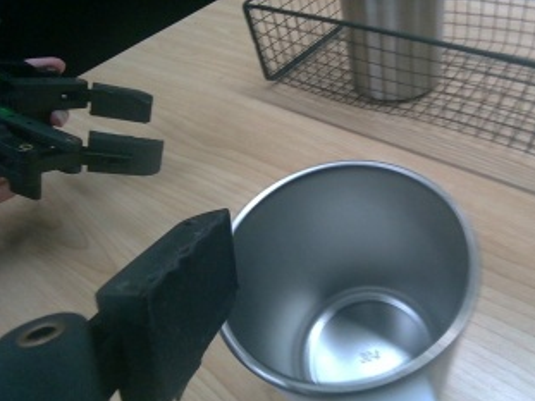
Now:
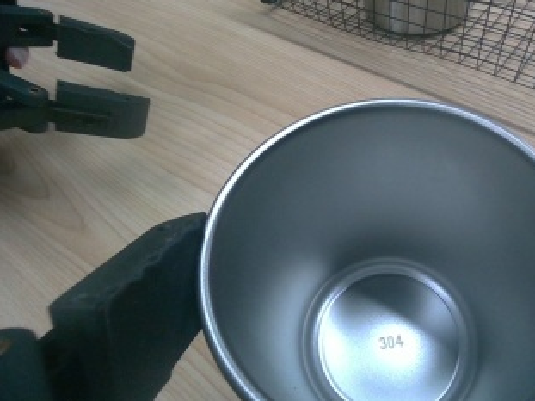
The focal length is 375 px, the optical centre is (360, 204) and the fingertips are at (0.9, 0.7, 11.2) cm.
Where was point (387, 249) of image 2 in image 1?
[366, 280]
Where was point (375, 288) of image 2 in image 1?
[358, 313]
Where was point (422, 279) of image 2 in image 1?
[395, 303]
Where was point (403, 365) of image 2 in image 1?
[379, 375]
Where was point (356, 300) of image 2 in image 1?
[342, 323]
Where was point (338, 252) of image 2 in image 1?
[325, 282]
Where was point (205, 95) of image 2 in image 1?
[218, 158]
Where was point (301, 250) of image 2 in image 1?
[296, 281]
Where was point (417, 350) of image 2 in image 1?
[391, 362]
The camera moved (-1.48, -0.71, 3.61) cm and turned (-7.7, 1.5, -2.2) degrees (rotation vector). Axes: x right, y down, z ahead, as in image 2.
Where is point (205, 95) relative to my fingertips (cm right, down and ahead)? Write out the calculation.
Same point in image 1: (218, 158)
Lens distortion: small
With the camera's turn undone = (218, 158) rotated by (7.7, -1.5, 2.2) degrees = (206, 99)
Disparity in y = 99 − 95 = 4 px, too small to triangulate
Depth by eye ≈ 26.9 cm
Right of the camera = (x − centre x) × depth / focal length = (205 − 360) × 26.9 / 375 = -11.1 cm
Down from the camera = (y − centre y) × depth / focal length = (95 − 204) × 26.9 / 375 = -7.8 cm
Offset = (right, down, depth) − fingertips = (-11.1, -7.8, 26.9) − (0.9, 0.7, 11.2) = (-12.0, -8.5, 15.7) cm
Would closing now pinch that exact spot? no
